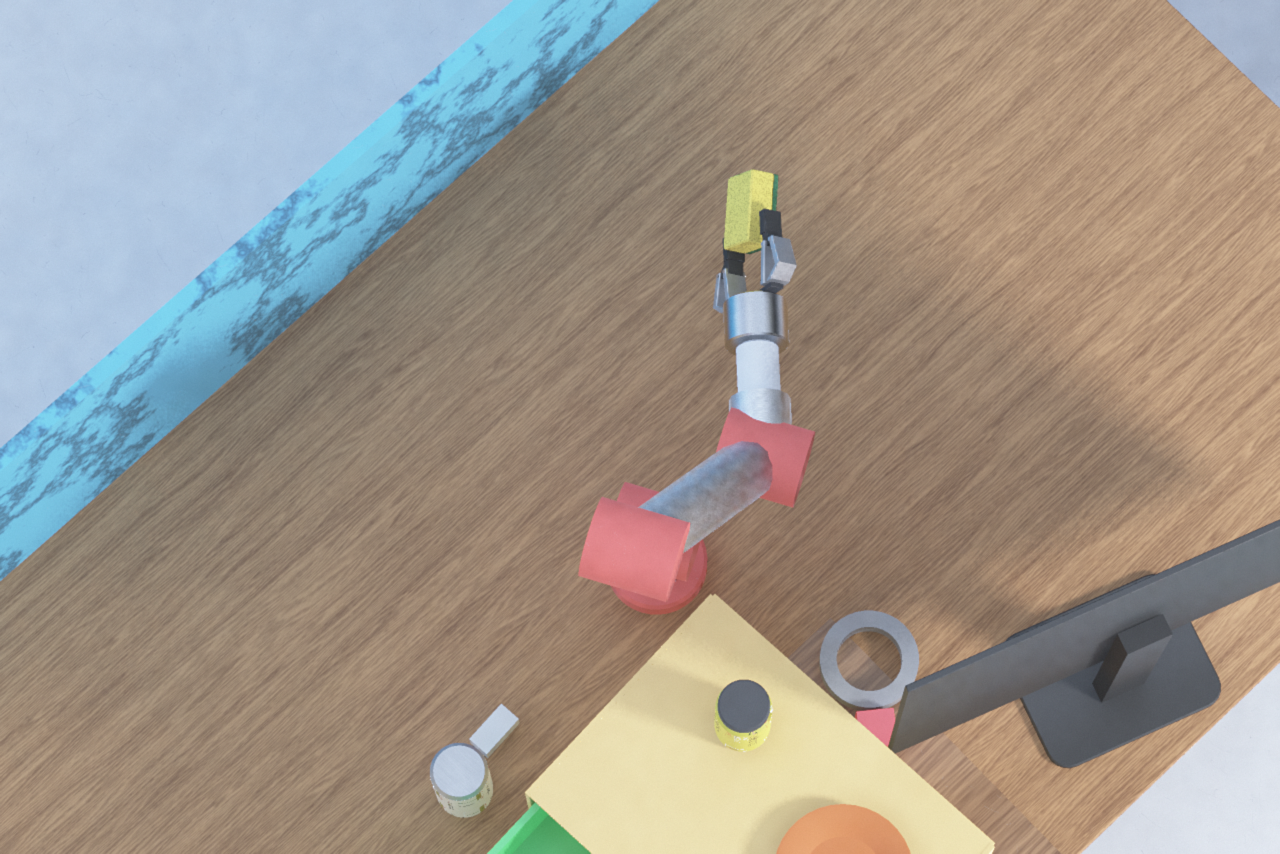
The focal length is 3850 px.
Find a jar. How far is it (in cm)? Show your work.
Position in the image: (743, 715)
Opposite edges: (715, 713), (771, 717)
Span in pixels = √((771 − 715)² + (717 − 713)²) = 56 px
Physical span ≈ 6.0 cm
Distance from the camera = focal length × physical span ÷ span in pixels = 3850 × 6.0 ÷ 56 = 412.5 cm
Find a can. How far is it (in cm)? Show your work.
Position in the image: (461, 780)
Opposite edges: (434, 789), (489, 771)
Span in pixels = √((489 − 434)² + (789 − 771)²) = 58 px
Physical span ≈ 6.5 cm
Distance from the camera = focal length × physical span ÷ span in pixels = 3850 × 6.5 ÷ 58 = 431.5 cm
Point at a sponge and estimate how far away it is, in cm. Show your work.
Position in the image: (747, 208)
Opposite edges: (748, 253), (754, 170)
Span in pixels = √((754 − 748)² + (253 − 170)²) = 83 px
Physical span ≈ 9.5 cm
Distance from the camera = focal length × physical span ÷ span in pixels = 3850 × 9.5 ÷ 83 = 440.7 cm
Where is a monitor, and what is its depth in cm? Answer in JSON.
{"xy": [1101, 660], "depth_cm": 433.9}
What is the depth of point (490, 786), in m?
4.389
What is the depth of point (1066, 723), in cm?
444.9
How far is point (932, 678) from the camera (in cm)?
397.7
